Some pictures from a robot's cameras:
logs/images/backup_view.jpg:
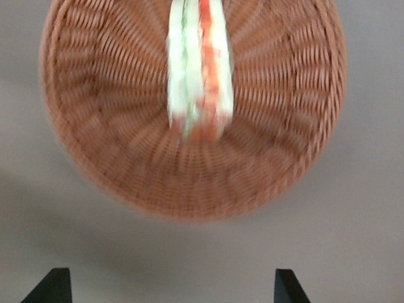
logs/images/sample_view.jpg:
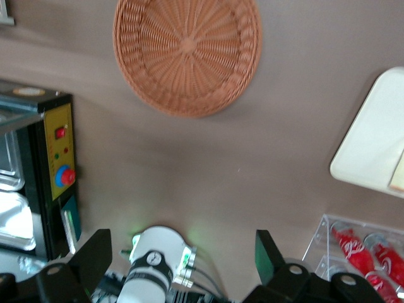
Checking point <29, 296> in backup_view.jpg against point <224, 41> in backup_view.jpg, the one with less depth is point <29, 296> in backup_view.jpg.
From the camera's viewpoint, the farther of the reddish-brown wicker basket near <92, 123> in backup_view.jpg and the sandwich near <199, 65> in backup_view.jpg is the reddish-brown wicker basket.
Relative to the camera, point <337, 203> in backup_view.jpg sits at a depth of 42.3 cm.
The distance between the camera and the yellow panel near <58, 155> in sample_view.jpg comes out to 59.5 cm.
